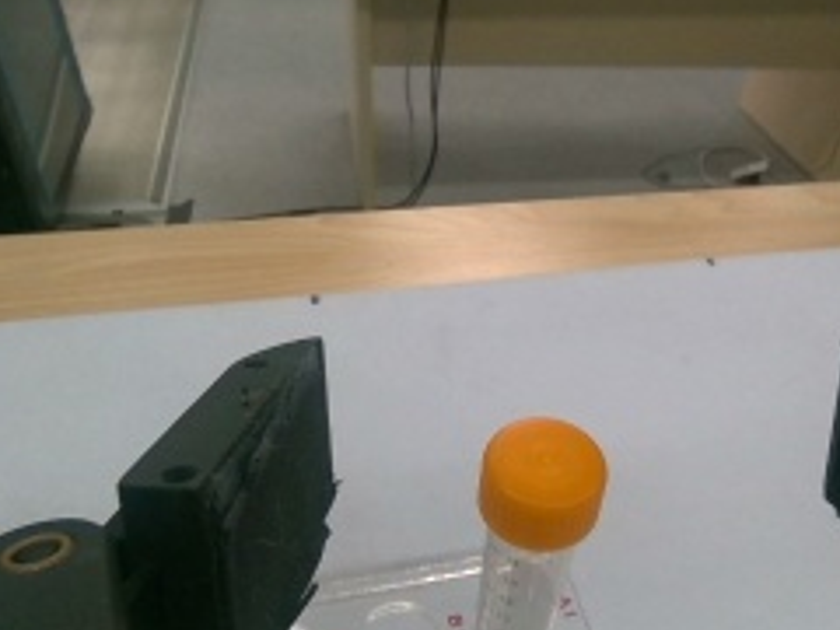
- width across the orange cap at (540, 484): 2.0 cm
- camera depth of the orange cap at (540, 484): 12.1 cm
